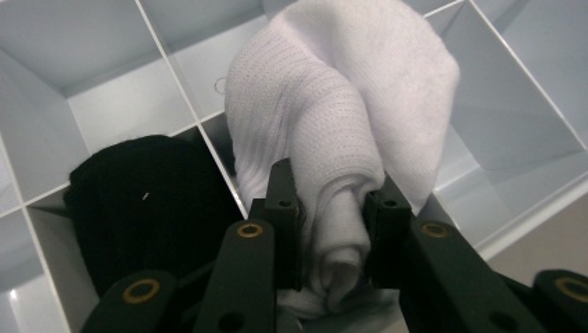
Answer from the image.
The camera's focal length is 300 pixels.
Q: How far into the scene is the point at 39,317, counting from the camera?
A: About 136 millimeters
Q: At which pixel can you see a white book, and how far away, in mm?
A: Not in frame
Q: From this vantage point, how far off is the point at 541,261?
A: About 156 millimeters
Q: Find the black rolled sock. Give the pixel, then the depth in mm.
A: 139,201, 88 millimeters
